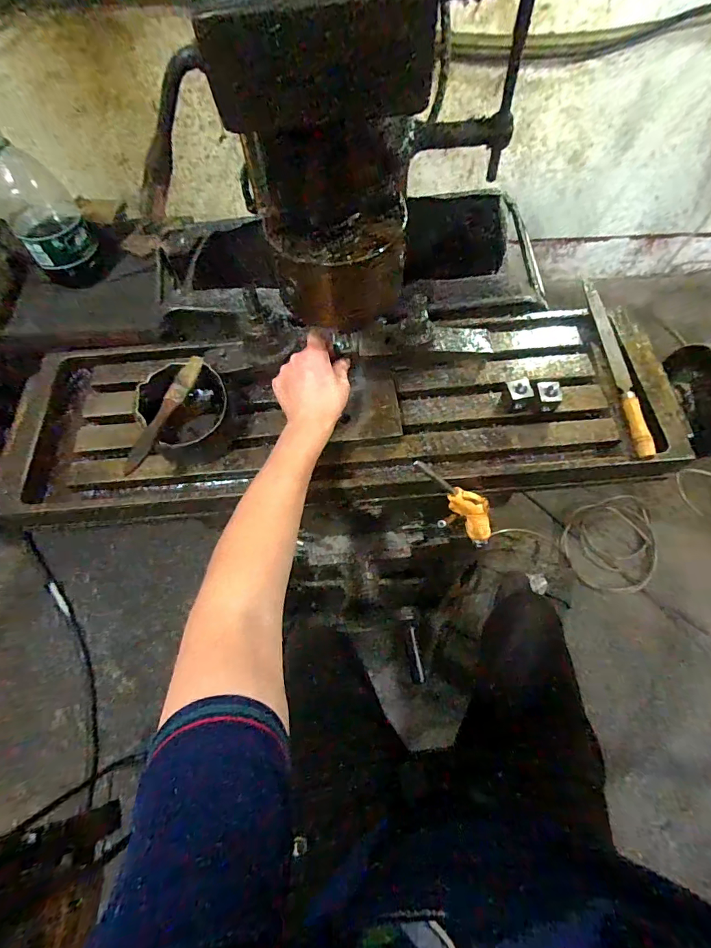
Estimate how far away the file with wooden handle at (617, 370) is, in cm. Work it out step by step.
Edge pixels: (591, 283), (646, 460)
Real span across the view: about 23.3 cm
Span in the image = sqrt((646 - 591)^2 + (460 - 283)^2) = 185 px
Focal length: about 430 px
Depth = focal length * real span / span in the image = 430 * 23.3 / 185 = 54.2 cm
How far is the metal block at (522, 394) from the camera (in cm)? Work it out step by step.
Edge pixels: (516, 379), (524, 409)
Real span across the view: about 3.7 cm
Span in the image = sqrt((524 - 516)^2 + (409 - 379)^2) = 31 px
Depth = focal length * real span / span in the image = 430 * 3.7 / 31 = 51.3 cm
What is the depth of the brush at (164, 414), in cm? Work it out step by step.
Edge pixels: (200, 357), (128, 474)
Real span across the view: about 15.2 cm
Span in the image = sqrt((200 - 128)^2 + (474 - 357)^2) = 137 px
Depth = focal length * real span / span in the image = 430 * 15.2 / 137 = 47.7 cm
